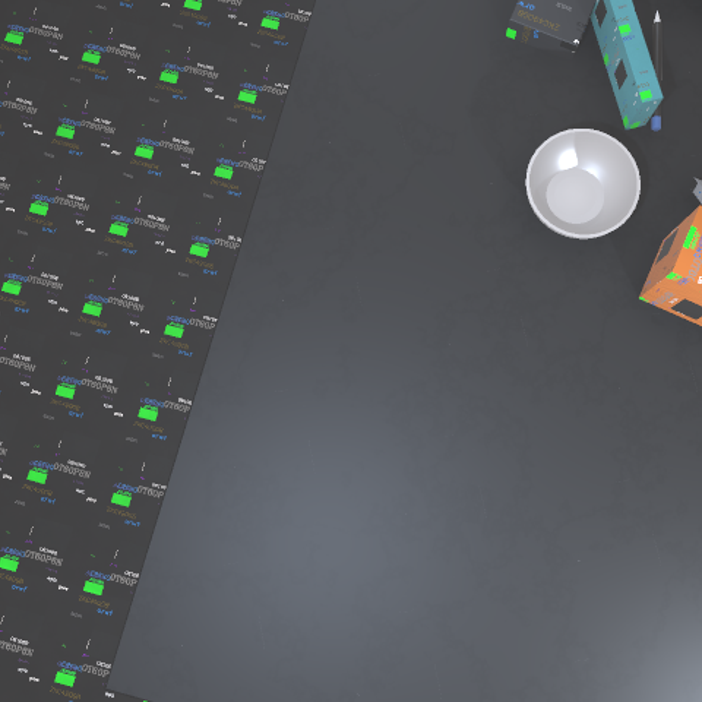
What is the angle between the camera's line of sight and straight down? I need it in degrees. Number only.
10
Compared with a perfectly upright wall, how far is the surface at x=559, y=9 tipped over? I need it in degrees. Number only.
90
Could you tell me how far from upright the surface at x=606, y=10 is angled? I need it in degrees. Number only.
2
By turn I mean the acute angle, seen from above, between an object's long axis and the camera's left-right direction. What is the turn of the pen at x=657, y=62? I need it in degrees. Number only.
86
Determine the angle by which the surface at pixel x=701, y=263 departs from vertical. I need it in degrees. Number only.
90
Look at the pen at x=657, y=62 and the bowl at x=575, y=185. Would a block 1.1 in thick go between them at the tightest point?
Yes
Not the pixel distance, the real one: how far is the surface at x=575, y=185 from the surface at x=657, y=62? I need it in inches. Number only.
5.9
